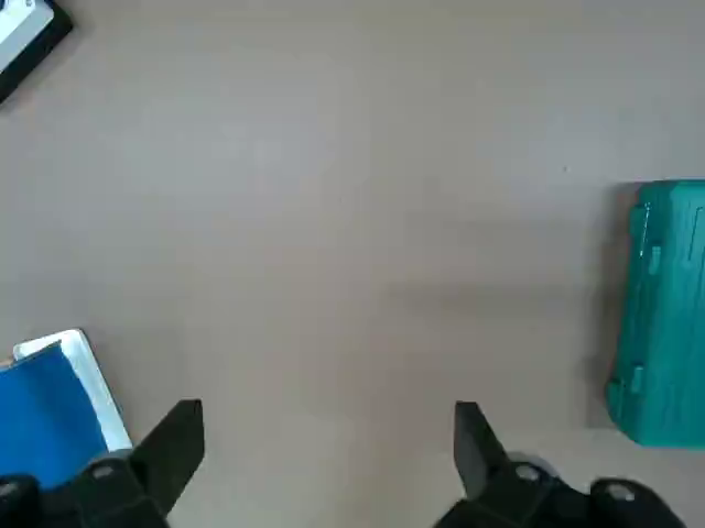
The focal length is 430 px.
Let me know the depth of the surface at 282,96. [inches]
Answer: 21.6
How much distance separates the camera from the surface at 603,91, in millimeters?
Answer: 536
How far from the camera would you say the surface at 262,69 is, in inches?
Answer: 21.4
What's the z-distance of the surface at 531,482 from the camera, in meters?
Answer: 0.092
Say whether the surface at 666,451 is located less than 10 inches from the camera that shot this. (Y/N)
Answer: N
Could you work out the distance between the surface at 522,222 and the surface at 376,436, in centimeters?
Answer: 37.1
